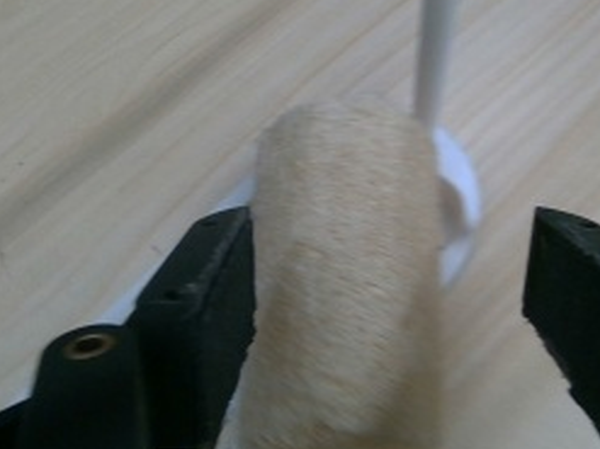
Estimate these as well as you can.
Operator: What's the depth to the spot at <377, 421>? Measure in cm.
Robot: That's 11.8 centimeters.
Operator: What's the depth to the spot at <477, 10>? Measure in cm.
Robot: That's 19.5 centimeters.
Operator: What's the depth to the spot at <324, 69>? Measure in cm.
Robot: That's 19.4 centimeters.
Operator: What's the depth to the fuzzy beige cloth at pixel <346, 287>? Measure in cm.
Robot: That's 12.5 centimeters.
